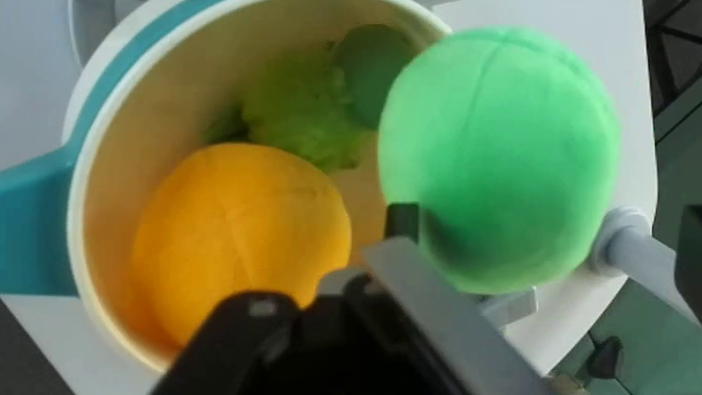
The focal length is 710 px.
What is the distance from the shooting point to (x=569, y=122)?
0.489ft

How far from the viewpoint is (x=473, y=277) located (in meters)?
0.16

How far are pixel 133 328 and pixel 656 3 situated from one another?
198.9cm

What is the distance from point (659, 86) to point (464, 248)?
193.9 centimetres

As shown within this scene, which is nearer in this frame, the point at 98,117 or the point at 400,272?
the point at 400,272

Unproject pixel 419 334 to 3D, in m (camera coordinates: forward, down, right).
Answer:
(0.099, 0.019, 0.010)

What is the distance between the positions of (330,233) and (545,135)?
0.08 meters

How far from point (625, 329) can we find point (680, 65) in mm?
743

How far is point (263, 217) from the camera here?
200 millimetres

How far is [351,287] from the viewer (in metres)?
0.12

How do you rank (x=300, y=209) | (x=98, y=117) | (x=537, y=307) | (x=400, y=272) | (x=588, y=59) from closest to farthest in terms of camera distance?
1. (x=400, y=272)
2. (x=98, y=117)
3. (x=300, y=209)
4. (x=588, y=59)
5. (x=537, y=307)

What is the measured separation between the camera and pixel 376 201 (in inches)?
9.26

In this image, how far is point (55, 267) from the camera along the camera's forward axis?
0.594ft

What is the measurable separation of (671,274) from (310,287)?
0.737ft

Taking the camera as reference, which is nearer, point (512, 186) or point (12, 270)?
point (512, 186)

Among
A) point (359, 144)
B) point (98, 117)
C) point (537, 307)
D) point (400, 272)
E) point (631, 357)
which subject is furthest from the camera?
point (631, 357)

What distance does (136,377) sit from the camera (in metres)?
0.30

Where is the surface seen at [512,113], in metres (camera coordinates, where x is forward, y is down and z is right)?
(0.150, -0.018, 0.035)

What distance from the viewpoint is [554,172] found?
150mm

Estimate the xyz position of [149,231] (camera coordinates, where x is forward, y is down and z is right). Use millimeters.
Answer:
(204, 9, -55)

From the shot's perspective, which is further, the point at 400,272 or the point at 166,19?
the point at 166,19

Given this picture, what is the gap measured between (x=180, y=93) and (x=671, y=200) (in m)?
1.64

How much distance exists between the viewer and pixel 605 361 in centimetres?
170.4
